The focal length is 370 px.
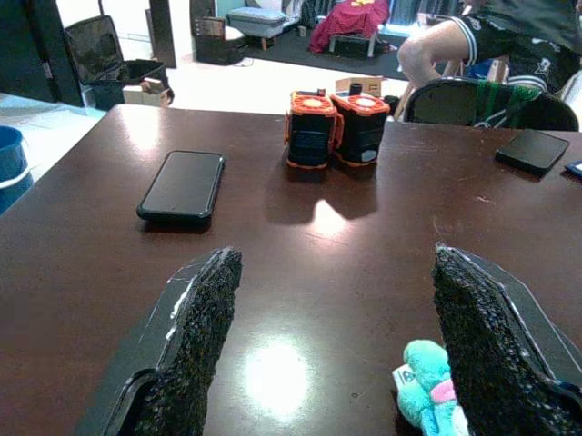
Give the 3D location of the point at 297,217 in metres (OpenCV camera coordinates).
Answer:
(0.003, -0.001, 0.397)

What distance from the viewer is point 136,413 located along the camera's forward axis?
6.1 cm

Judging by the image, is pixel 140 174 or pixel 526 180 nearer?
pixel 140 174

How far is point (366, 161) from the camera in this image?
19.60 inches

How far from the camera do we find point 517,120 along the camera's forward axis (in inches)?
33.63

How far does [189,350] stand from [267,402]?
0.18 metres

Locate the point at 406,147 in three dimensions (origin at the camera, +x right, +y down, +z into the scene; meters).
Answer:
(0.167, -0.108, 0.561)

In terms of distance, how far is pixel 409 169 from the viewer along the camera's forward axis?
506mm

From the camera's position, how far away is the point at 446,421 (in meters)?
0.19

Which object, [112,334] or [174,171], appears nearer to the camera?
[112,334]

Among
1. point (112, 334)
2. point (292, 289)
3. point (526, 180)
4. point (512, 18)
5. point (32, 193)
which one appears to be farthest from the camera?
point (512, 18)

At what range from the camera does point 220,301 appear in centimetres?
9.6

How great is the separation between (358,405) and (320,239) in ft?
0.55

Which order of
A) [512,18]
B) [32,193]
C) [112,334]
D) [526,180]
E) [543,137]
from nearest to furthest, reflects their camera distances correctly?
[112,334] → [32,193] → [526,180] → [543,137] → [512,18]

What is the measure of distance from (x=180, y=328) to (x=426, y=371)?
0.641 feet

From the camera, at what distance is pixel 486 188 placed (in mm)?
485

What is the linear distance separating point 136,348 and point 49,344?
0.765ft

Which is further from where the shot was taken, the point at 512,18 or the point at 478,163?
the point at 512,18

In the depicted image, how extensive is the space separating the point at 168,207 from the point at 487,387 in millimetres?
331

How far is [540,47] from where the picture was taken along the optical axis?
3.784 ft

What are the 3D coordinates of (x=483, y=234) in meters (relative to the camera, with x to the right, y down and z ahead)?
(0.204, 0.017, 0.404)

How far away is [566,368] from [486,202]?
0.44 metres

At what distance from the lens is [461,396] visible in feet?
0.29
